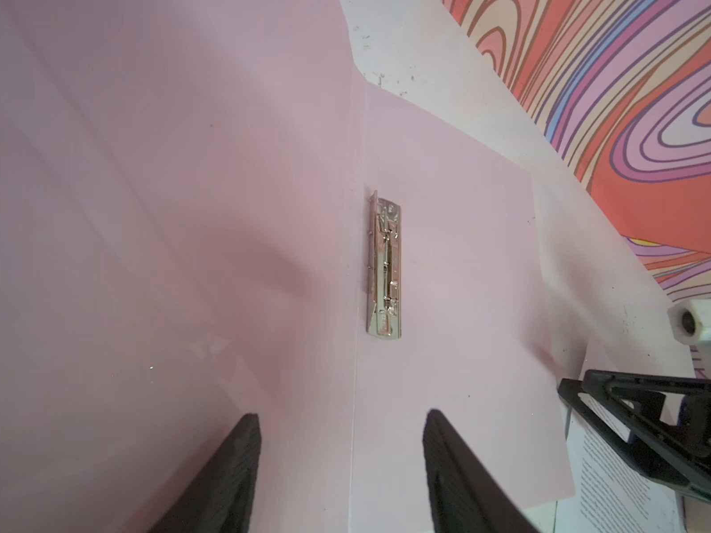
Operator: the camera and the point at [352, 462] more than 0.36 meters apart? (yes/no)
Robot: no
